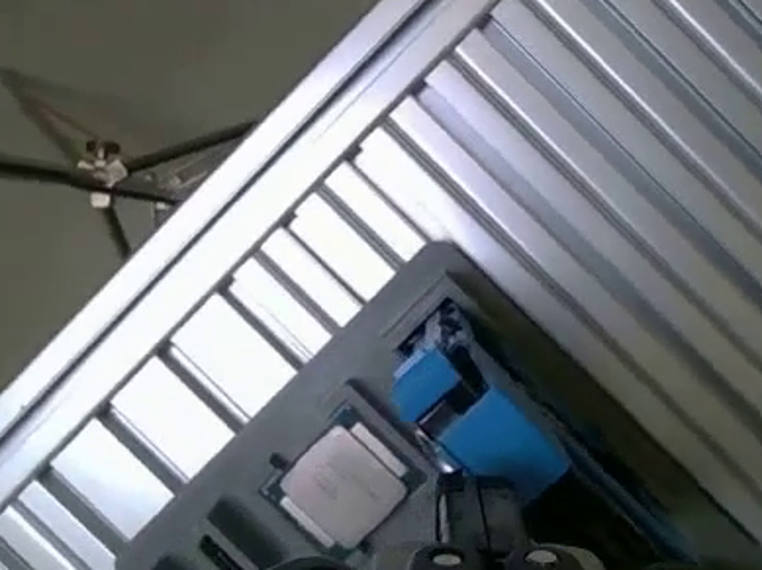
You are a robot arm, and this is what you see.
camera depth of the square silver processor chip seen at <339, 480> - 32.2cm
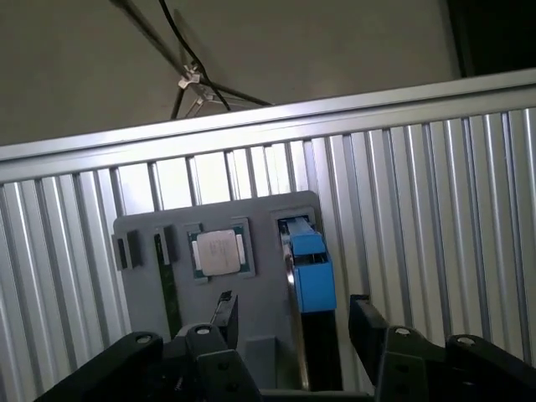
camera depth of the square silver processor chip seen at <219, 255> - 32.1cm
